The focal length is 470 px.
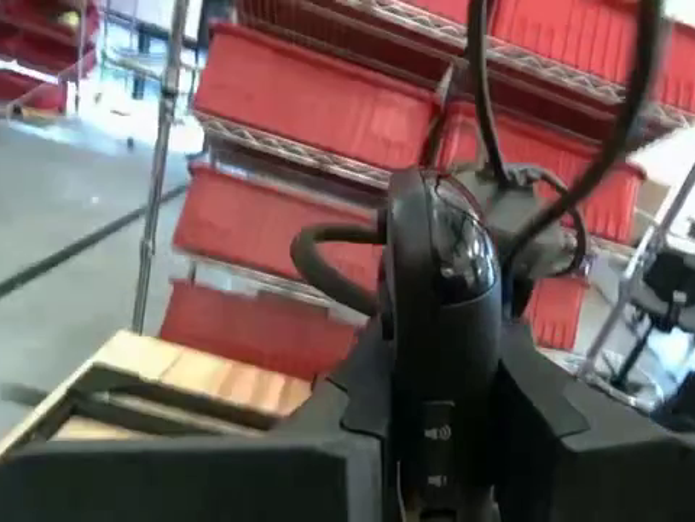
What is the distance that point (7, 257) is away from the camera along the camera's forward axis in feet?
7.838

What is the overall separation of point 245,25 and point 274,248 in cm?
53.4

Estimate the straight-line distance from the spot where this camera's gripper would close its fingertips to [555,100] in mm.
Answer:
883

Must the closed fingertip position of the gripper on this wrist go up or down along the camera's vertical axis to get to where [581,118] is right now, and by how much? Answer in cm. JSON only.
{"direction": "up", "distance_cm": 30.1}

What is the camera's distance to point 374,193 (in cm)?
122.8

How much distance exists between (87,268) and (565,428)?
275.0 centimetres

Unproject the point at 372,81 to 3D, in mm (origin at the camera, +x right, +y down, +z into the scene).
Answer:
(57, -389, 1024)

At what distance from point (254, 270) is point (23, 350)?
112.9cm

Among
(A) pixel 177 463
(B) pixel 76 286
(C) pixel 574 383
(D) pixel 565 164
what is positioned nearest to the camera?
(A) pixel 177 463

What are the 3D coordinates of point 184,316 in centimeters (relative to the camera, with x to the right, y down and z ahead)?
(-46.6, 16.2, 140.9)

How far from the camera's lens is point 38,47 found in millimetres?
4051

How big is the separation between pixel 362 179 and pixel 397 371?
1.001 meters

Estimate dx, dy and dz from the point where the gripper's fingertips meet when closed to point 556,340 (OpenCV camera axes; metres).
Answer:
(0.553, 0.197, 1.123)

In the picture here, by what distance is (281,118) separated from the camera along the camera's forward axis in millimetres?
1029

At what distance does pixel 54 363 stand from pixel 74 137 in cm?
321.2

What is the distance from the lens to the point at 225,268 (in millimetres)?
1298

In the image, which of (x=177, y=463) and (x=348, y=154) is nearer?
(x=177, y=463)

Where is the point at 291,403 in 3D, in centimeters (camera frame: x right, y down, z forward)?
(-8.6, 22.5, 74.7)

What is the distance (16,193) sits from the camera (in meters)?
3.098

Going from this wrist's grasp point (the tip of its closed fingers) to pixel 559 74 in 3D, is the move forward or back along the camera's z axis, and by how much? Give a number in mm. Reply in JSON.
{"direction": "forward", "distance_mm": 662}

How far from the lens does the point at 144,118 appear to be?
4.423m

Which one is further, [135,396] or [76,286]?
[76,286]

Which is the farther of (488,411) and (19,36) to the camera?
(19,36)

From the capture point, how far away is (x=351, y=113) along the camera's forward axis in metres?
1.038

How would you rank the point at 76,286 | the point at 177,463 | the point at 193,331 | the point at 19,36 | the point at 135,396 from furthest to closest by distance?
the point at 19,36 > the point at 76,286 > the point at 193,331 > the point at 135,396 > the point at 177,463

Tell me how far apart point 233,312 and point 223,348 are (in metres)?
0.112

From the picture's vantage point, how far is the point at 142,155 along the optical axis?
4.408m
